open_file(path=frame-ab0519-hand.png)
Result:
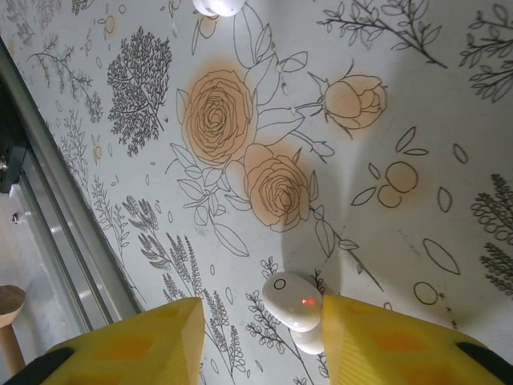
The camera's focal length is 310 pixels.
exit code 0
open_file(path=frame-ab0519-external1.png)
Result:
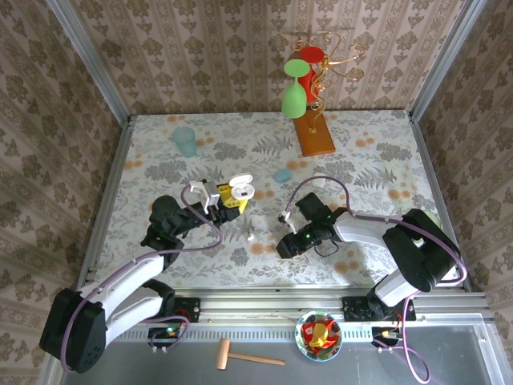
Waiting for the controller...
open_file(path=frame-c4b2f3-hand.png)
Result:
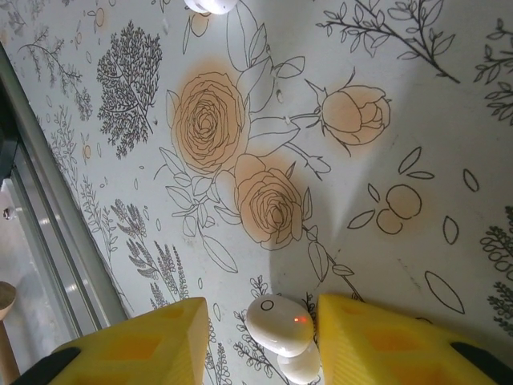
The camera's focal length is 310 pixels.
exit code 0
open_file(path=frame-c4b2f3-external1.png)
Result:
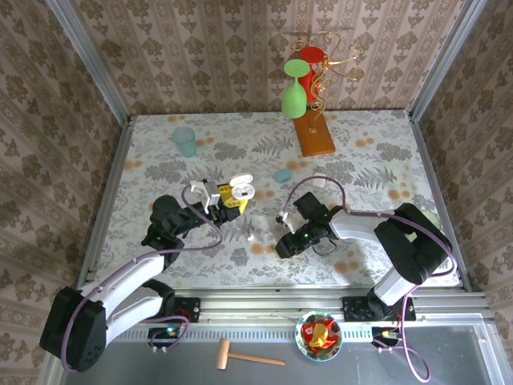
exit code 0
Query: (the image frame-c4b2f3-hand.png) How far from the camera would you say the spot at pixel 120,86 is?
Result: Roughly 6.0 in.
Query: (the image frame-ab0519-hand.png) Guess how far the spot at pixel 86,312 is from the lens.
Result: Somewhere near 8.6 in.
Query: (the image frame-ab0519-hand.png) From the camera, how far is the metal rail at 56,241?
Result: About 9.5 in from the camera.
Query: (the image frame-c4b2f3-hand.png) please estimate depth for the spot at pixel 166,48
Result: It's 5.1 in away.
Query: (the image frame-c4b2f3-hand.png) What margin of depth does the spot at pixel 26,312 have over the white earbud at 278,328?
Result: Roughly 7.1 in.
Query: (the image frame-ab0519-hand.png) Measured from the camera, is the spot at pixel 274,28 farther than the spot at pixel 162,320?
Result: yep
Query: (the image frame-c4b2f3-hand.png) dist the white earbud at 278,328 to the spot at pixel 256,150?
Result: Roughly 2.2 in in a straight line.
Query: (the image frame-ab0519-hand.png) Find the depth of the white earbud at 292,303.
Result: Its depth is about 3.9 in.
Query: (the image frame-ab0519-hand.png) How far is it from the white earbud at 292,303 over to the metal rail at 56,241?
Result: My estimate is 8.6 in.
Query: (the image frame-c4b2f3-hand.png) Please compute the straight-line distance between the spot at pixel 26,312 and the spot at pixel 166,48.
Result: It's about 10.8 in.
